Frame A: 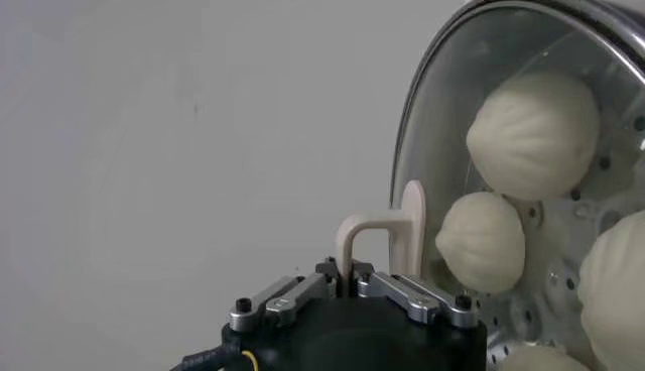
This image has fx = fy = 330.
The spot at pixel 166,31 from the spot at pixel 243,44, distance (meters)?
0.106 m
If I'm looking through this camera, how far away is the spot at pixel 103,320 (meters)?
0.490 m
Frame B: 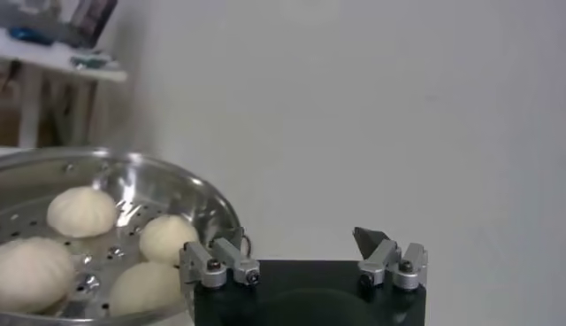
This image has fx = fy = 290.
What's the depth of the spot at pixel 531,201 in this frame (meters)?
0.301 m
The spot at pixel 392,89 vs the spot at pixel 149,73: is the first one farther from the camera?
No
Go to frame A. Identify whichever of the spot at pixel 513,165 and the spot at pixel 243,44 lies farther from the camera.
The spot at pixel 243,44
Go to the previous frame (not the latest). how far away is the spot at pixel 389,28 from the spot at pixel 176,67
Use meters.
0.297 m
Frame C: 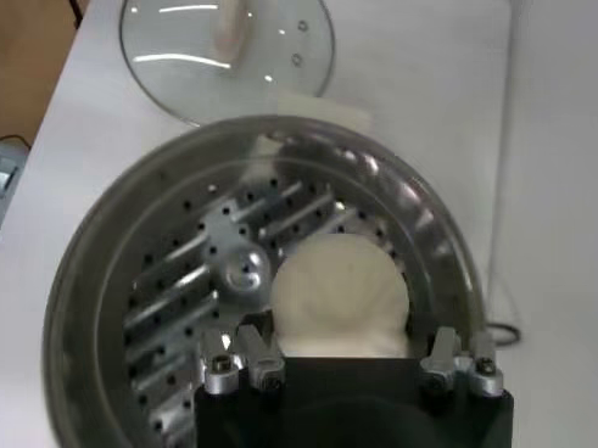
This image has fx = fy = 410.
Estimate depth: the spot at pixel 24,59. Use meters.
1.217 m
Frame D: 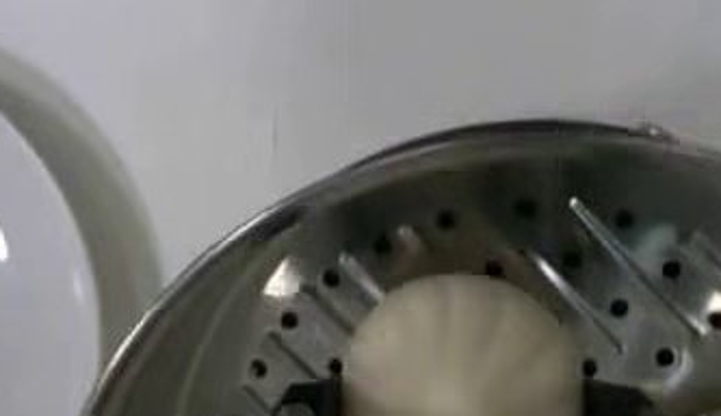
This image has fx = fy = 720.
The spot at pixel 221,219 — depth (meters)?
0.426 m
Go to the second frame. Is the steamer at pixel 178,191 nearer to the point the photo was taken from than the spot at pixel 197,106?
Yes
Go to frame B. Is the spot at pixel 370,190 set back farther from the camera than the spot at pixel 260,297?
Yes
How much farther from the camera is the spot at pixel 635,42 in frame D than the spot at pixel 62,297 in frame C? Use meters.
0.117 m
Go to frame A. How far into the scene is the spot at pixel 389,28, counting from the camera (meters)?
0.454 m
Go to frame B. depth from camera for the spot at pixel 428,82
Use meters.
0.380 m
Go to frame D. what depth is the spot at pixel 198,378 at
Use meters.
0.272 m
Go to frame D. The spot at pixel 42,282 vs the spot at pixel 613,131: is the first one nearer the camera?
No
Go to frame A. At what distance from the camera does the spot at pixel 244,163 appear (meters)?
0.469 m
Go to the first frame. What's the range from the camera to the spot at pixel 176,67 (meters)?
0.454 m
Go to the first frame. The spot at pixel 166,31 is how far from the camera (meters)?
0.449 m
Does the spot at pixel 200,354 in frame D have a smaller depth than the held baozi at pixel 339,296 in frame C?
No
